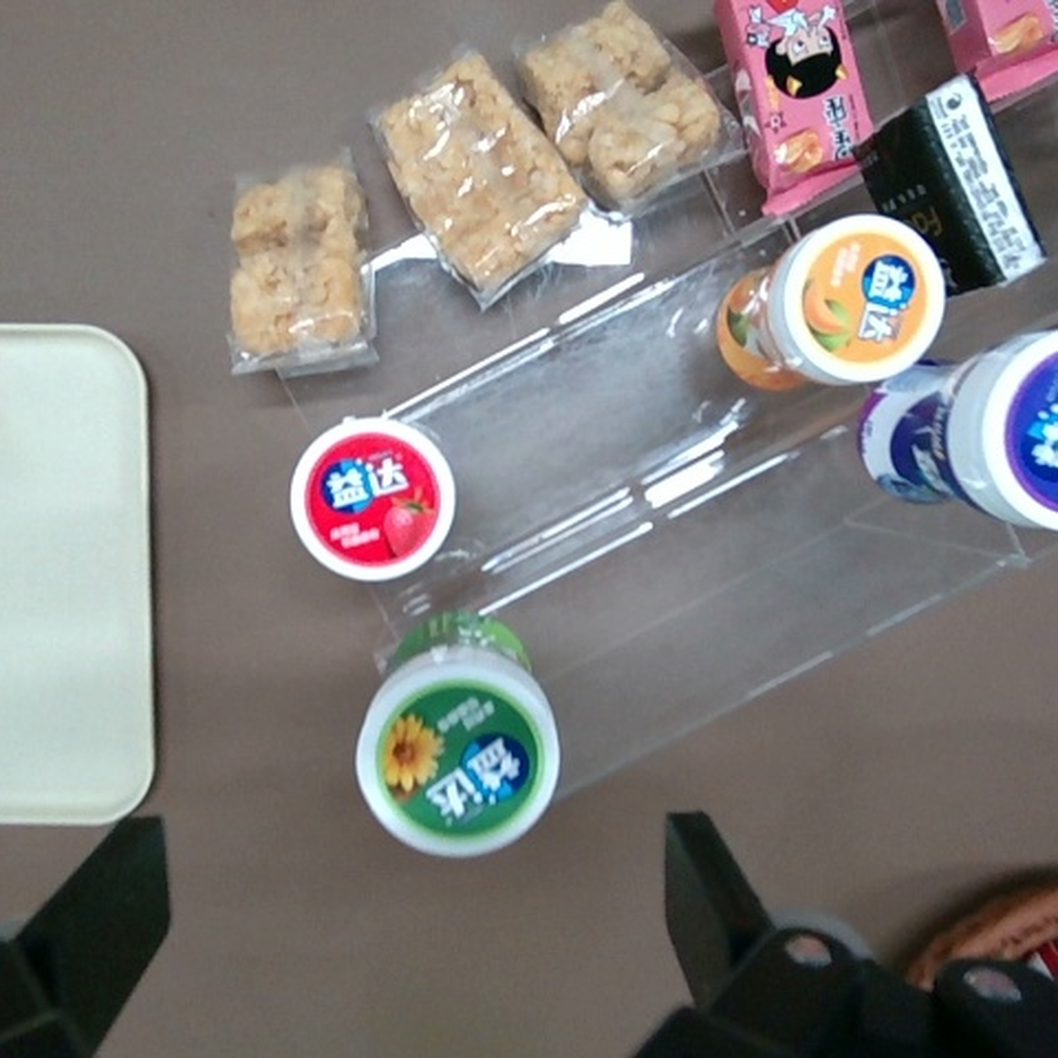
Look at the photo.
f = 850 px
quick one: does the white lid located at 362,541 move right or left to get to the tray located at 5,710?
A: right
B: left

B

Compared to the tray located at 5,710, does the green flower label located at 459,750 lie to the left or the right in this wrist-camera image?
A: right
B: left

A

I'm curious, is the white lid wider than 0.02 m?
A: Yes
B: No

A

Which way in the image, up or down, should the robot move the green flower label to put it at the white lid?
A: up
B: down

A

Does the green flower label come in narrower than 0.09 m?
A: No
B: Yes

B

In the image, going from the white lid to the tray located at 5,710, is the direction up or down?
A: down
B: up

A

